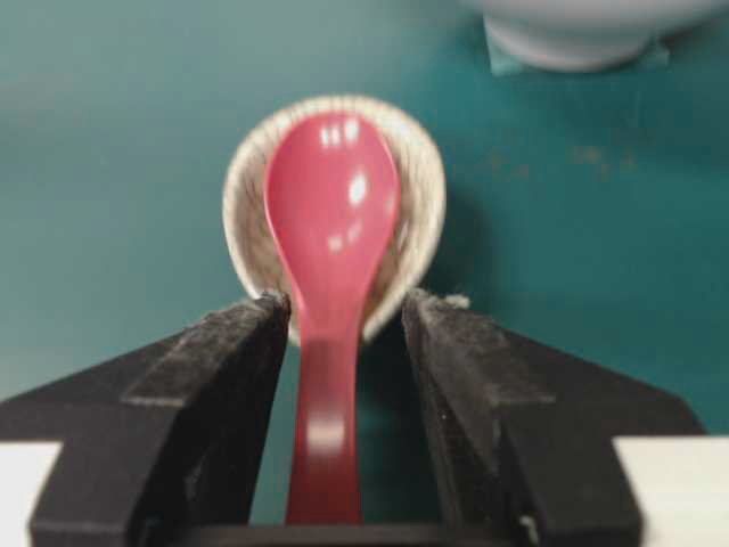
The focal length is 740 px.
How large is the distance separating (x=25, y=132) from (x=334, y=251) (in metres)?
0.164

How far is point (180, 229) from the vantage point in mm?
249

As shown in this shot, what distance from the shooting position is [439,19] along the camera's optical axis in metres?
0.308

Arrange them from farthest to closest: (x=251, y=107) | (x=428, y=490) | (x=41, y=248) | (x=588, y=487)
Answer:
(x=251, y=107)
(x=41, y=248)
(x=428, y=490)
(x=588, y=487)

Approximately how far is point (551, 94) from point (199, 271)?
144mm

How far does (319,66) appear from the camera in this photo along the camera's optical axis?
0.297m

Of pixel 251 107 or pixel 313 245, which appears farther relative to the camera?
pixel 251 107

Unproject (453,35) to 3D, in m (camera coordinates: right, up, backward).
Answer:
(0.038, 0.101, -0.300)

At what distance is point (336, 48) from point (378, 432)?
0.173m

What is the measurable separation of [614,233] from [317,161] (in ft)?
0.311

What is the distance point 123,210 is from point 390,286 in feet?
0.371

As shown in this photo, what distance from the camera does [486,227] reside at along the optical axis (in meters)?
0.236

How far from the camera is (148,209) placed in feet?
0.841

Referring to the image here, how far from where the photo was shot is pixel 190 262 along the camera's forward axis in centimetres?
23.9

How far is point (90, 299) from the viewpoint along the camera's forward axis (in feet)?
0.768

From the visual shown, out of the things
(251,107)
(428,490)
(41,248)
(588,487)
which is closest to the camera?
(588,487)

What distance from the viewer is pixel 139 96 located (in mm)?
295

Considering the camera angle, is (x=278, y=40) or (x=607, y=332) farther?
(x=278, y=40)

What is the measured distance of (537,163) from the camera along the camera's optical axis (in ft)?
0.826

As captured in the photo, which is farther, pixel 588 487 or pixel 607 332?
pixel 607 332

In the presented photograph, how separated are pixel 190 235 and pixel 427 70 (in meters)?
0.115

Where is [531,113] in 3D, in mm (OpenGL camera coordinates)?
(62, 62, -268)

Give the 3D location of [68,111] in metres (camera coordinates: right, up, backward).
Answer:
(-0.116, 0.069, -0.294)
